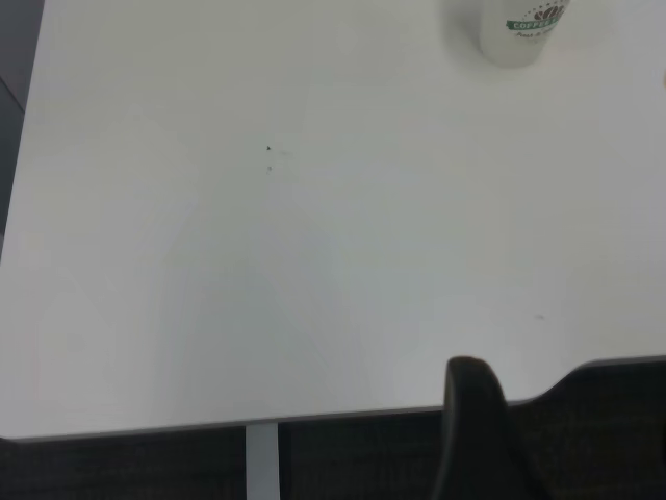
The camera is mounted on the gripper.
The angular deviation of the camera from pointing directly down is 25°.
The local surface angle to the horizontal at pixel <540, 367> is 0°.
